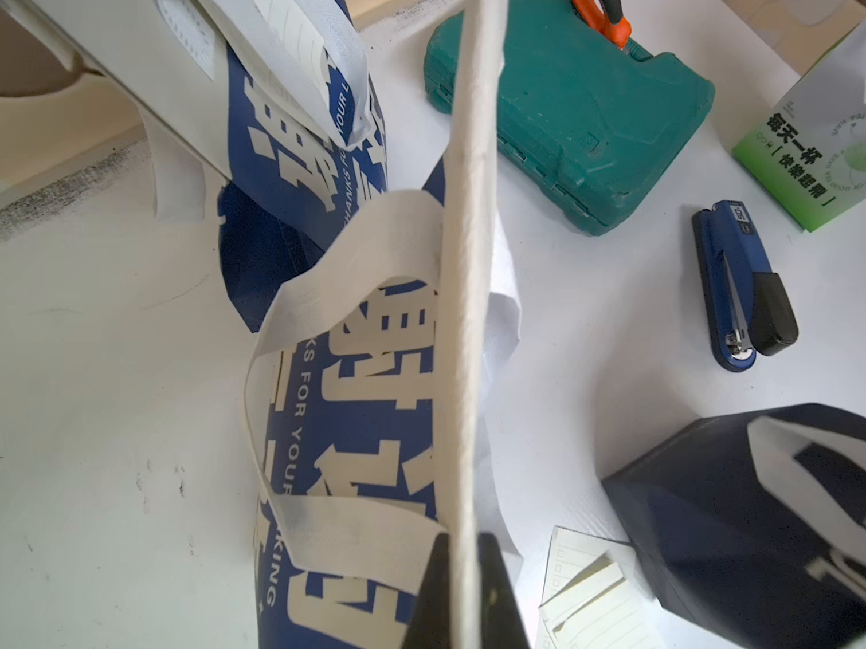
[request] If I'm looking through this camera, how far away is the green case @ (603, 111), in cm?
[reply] 35.1 centimetres from the camera.
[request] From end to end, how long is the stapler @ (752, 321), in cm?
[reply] It comes to about 14.5 centimetres.
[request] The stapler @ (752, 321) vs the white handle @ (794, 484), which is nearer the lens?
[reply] The white handle is nearer.
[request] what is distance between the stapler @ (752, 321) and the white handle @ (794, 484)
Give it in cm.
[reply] Roughly 15.6 centimetres in a straight line.
